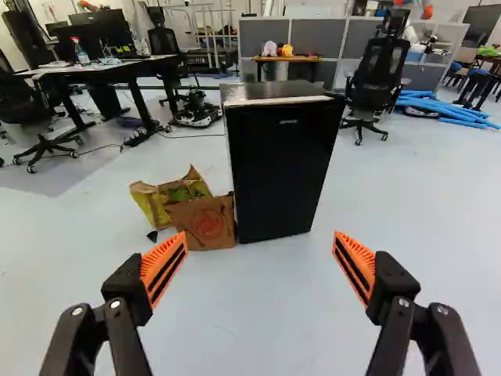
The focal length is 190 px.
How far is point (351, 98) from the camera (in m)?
2.191
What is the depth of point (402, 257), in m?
1.069
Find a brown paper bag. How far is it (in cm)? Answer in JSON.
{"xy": [204, 224], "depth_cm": 104.1}
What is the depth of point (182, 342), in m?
0.773
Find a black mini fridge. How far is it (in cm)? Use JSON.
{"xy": [278, 173], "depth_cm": 84.1}
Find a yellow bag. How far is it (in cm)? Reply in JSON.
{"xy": [156, 207], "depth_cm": 118.6}
